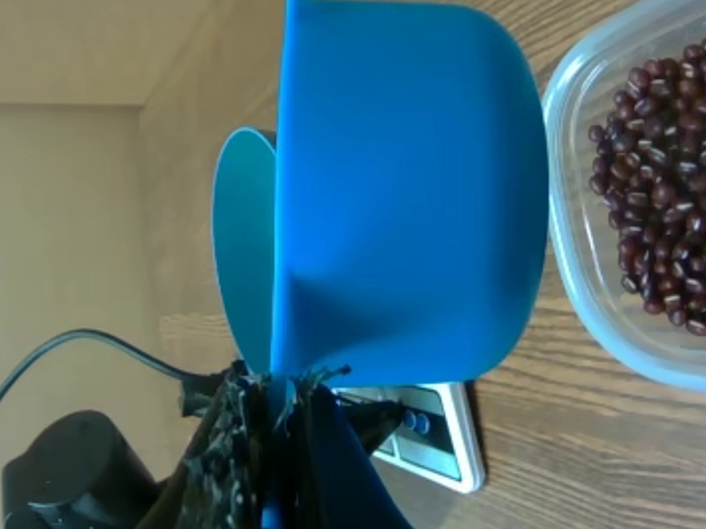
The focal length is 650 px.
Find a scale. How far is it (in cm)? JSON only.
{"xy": [428, 422], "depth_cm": 39.6}
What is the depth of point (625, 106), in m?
0.219
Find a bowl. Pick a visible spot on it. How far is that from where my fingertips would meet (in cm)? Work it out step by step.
Where the fingertips would meet: pixel (291, 414), depth ≈ 9.5 cm
Bowl: pixel (241, 249), depth ≈ 49.1 cm
Forward = object depth - fingertip depth = 49.1 - 9.5 = 39.6 cm
Right of the fingertips ≈ -3.9 cm
Down from the fingertips ≈ 2.0 cm
Distance = √(forward² + right² + down²) = √(39.6² + (-3.9)² + 2.0²) = 39.8 cm
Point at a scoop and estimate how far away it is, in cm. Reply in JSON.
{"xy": [408, 201], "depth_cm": 9.2}
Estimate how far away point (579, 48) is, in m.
0.212
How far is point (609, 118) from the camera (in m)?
0.225
